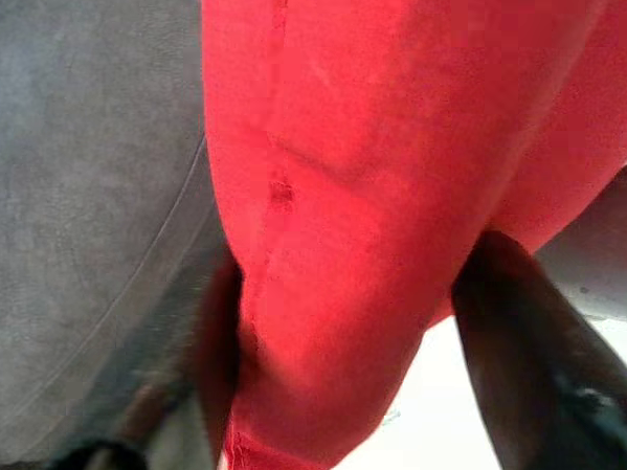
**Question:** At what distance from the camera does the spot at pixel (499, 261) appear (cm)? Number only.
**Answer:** 7.3

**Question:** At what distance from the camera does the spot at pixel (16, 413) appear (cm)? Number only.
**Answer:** 42.9

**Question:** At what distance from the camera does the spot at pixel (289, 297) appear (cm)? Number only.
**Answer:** 6.6

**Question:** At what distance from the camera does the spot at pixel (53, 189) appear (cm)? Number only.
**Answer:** 39.2

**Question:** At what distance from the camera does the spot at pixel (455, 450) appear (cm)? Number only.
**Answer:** 63.8

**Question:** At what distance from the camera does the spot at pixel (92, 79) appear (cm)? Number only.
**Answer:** 38.7

